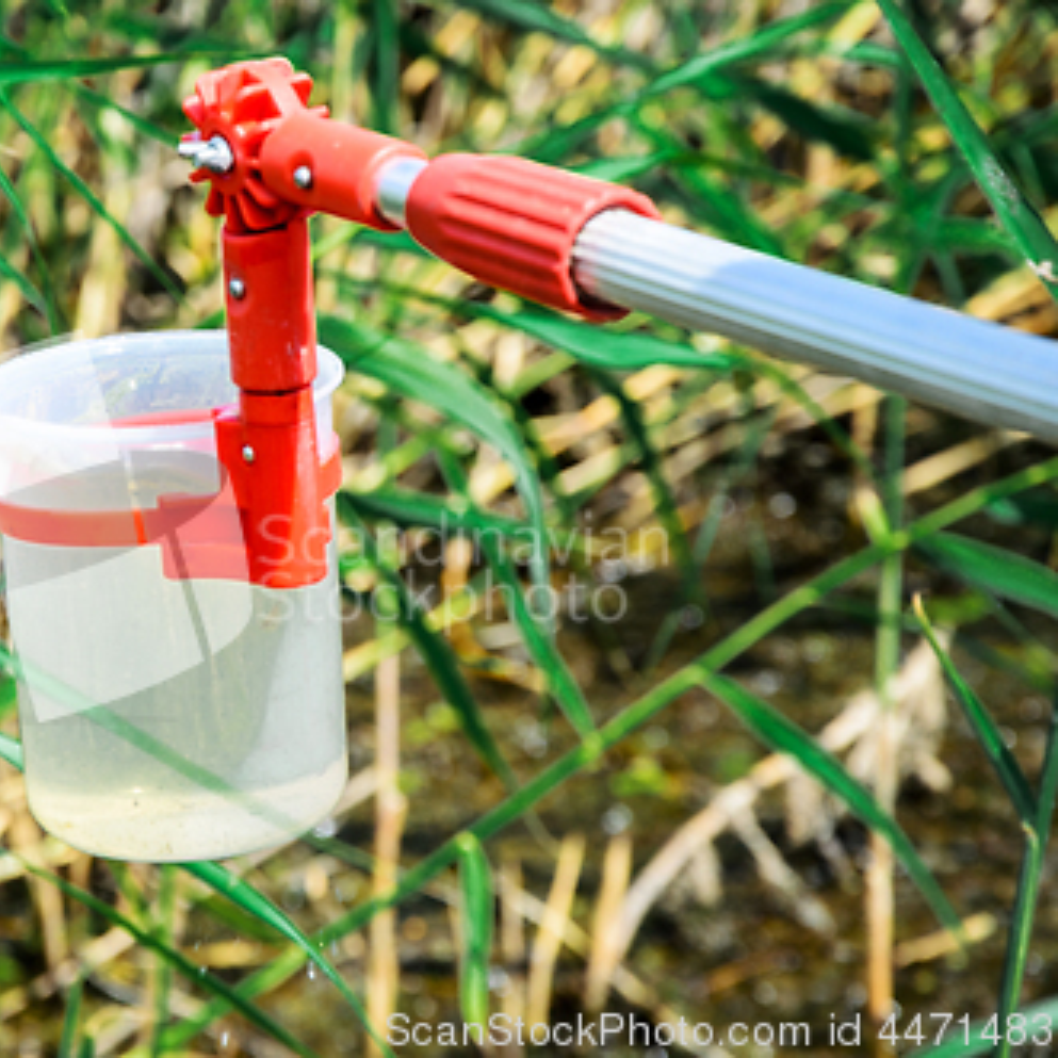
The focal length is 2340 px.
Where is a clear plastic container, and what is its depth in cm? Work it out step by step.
Location: (151, 640)
Edge pixels: (68, 346), (228, 851)
Size in pixels = sqrt((228 - 68)^2 + (851 - 346)^2) = 530 px
Physical size: about 16.4 cm
Distance = focal length * physical size / size in pixels = 2340 * 16.4 / 530 = 72.4 cm
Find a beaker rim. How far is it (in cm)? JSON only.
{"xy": [126, 346], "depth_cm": 75.2}
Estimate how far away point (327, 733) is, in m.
0.746
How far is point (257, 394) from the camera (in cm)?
66.7
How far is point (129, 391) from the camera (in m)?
0.762
